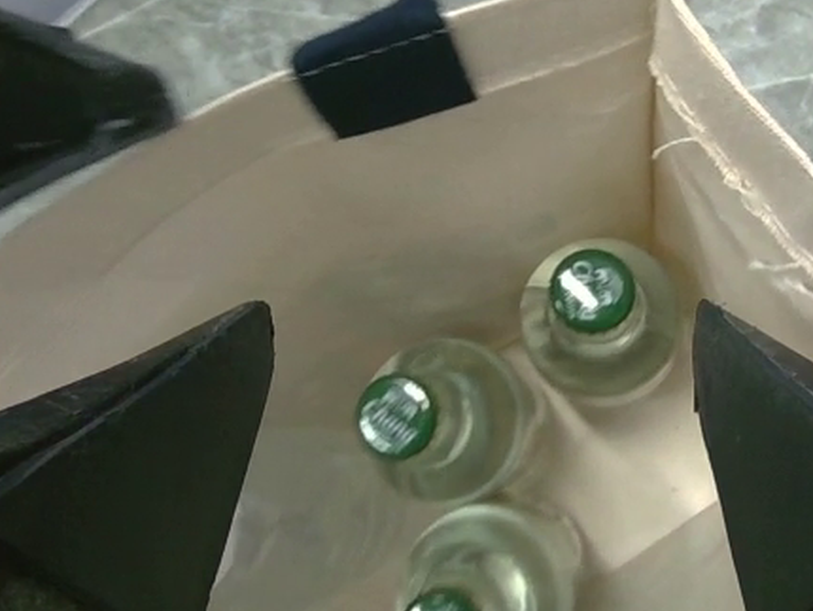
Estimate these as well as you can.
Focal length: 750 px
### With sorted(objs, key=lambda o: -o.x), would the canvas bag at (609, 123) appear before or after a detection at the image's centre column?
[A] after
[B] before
B

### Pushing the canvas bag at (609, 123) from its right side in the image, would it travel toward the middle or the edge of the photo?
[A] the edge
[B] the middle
B

